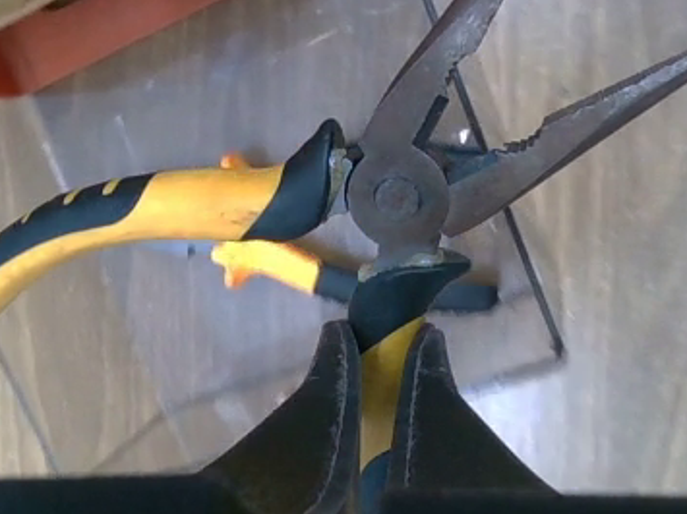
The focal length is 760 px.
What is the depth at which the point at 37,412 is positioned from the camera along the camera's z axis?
1.046 ft

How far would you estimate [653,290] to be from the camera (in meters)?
0.240

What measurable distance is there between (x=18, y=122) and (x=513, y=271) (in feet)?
0.622

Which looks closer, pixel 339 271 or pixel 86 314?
pixel 339 271

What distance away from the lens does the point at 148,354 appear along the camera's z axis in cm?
29.9

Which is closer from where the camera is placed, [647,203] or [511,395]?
[647,203]

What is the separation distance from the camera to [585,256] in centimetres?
24.4

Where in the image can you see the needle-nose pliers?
[401, 192]

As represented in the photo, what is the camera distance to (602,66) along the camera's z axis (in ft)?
0.755

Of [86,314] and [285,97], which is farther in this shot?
[86,314]

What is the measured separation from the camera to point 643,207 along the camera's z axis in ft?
0.773

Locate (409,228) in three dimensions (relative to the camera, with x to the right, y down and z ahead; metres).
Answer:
(0.011, -0.005, 0.129)

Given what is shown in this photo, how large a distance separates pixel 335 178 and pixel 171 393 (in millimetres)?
191

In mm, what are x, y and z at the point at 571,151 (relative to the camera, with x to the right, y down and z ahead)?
(38, -18, 123)

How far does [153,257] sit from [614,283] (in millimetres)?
166

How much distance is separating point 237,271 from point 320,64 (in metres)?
0.077

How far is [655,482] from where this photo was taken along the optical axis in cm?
25.3

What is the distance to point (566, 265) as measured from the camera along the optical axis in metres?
0.247
